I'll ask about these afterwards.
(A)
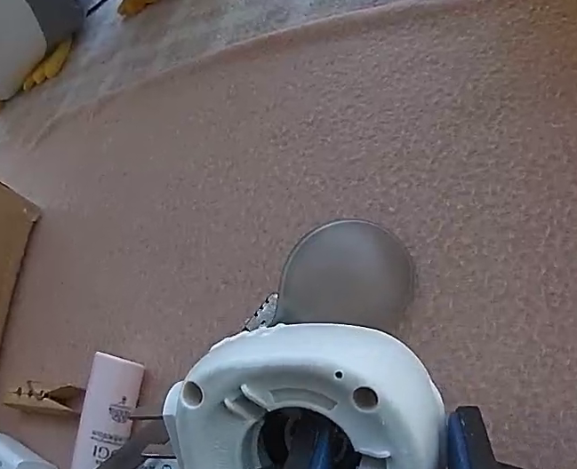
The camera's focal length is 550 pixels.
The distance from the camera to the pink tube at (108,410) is 18.4 cm.
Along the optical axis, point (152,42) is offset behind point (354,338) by 22.0 cm.
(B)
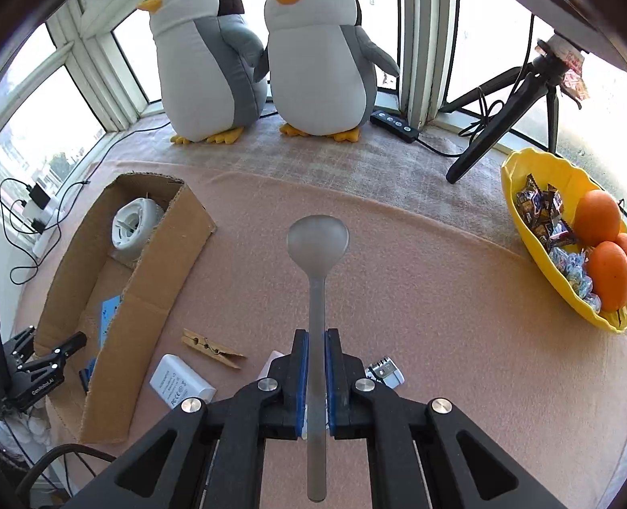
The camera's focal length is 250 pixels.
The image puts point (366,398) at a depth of 6.9 cm.
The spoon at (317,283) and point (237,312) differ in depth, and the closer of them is the spoon at (317,283).
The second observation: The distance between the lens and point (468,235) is 19.7 cm.
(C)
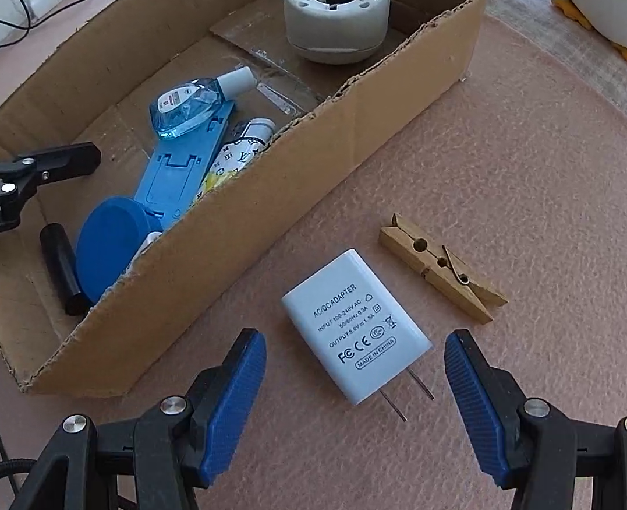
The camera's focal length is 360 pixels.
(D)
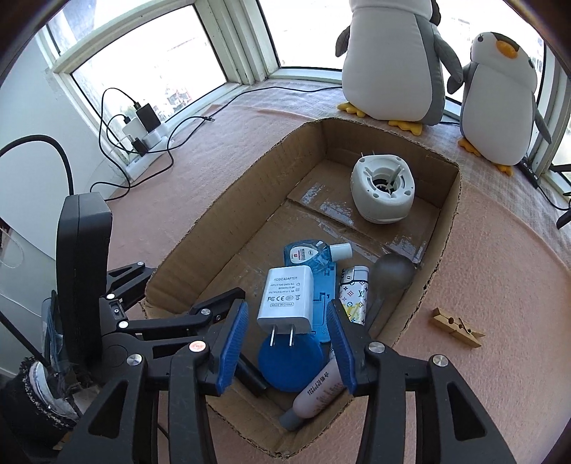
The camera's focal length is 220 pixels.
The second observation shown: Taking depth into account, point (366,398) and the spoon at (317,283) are 7.3 cm apart.
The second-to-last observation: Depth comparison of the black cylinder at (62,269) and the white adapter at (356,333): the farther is the black cylinder.
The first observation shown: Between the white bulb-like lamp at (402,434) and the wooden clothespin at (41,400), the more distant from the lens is the wooden clothespin.
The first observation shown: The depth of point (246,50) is 25.4 cm.
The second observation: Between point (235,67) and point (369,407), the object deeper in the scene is point (235,67).
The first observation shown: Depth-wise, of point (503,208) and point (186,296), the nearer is point (503,208).
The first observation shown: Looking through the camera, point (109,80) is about 33.4 cm away.
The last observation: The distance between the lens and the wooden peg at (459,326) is 13.4 cm.
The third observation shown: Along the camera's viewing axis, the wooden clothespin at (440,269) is 13.4 cm out.
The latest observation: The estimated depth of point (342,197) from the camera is 22.1 cm.
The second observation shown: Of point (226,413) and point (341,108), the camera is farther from point (341,108).
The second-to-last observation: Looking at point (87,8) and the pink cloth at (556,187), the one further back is point (87,8).
